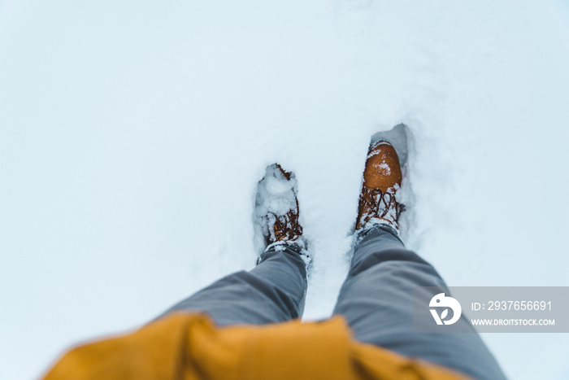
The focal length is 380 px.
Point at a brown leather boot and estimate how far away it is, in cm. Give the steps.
Location: (380, 188)
Edges: (376, 224), (384, 141)
Size in pixels = sqrt((384 - 376)**2 + (224 - 141)**2) = 83 px
Physical size ~ 21.0 cm
Distance from the camera = focal length * physical size / size in pixels = 380 * 21.0 / 83 = 96.1 cm
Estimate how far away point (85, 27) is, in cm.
94.7
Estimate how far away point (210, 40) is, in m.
0.940
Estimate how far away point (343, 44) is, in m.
0.912
